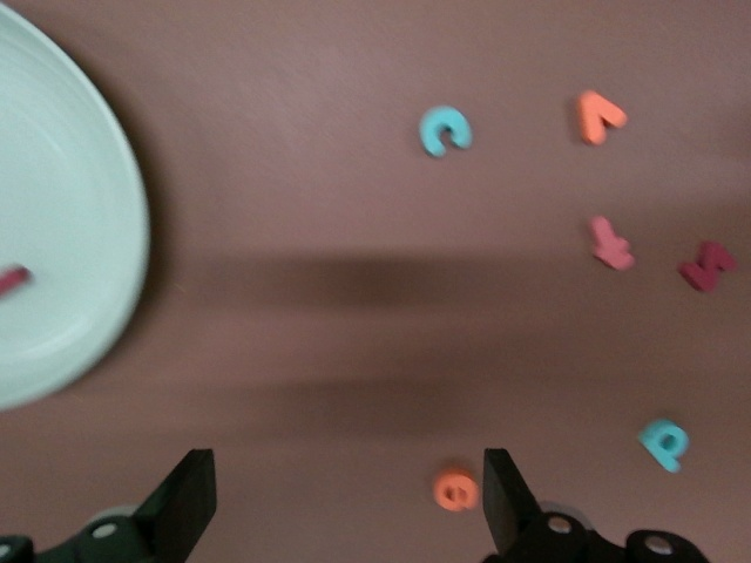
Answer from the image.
pre-approach TCP alignment for the green plate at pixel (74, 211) ... 6 inches left, then 4 inches up
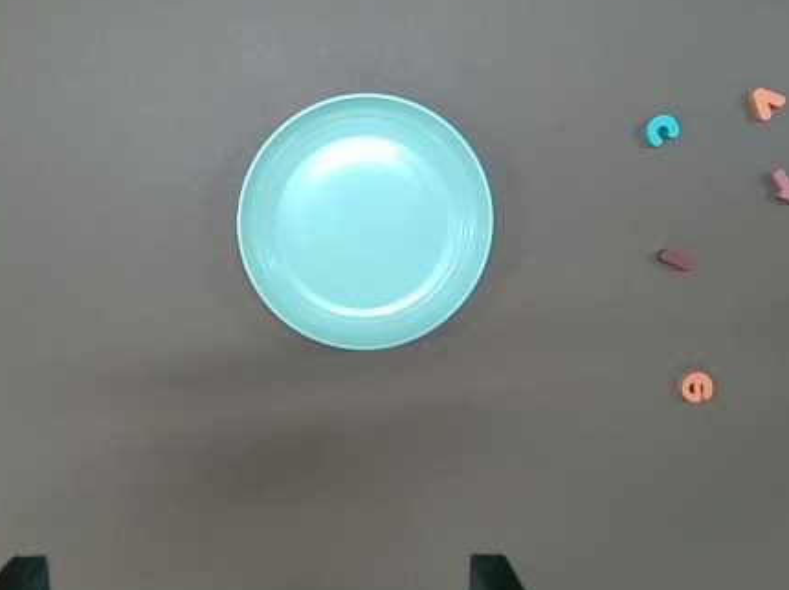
pre-approach TCP alignment for the green plate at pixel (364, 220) ... 2 inches right, then 4 inches up
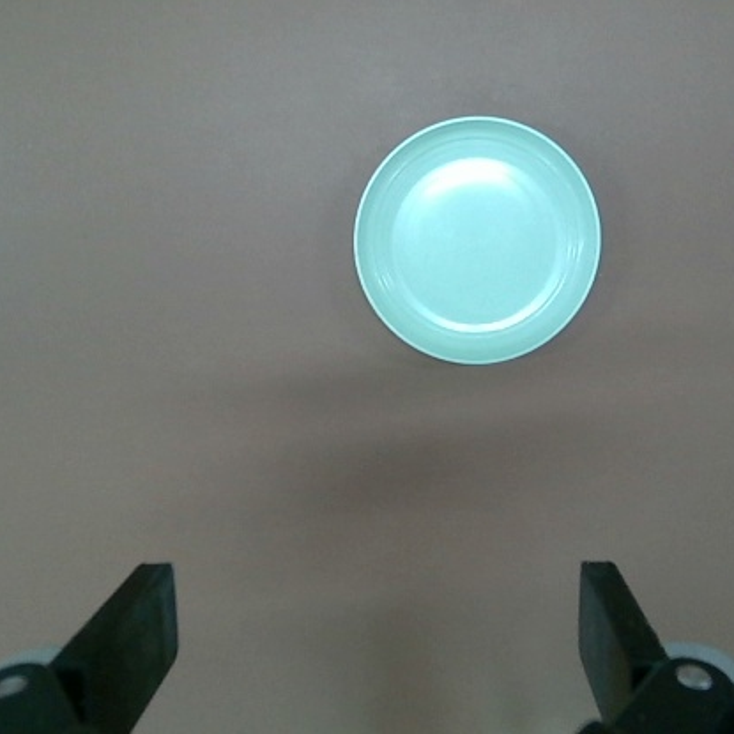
pre-approach TCP alignment for the green plate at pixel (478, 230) ... 2 inches right, then 4 inches up
